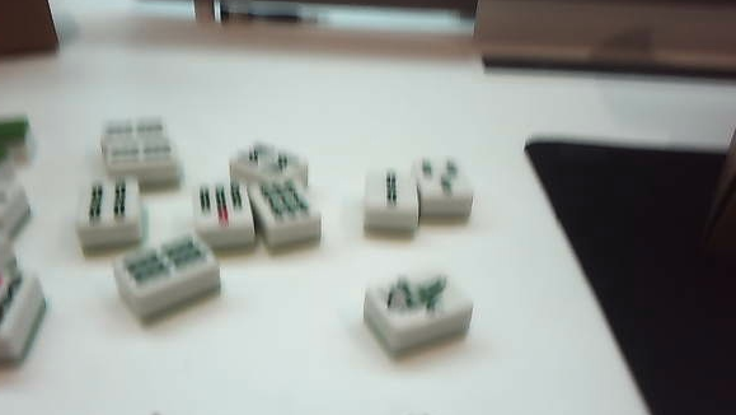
1. Width across one of the loose tiles, please. Tell me briefly.
The breadth of the loose tiles is about 3.1 cm.
2. The loose tiles are how far from the camera? Use a full sentence.
The distance between the lens and the loose tiles is 31.6 cm.
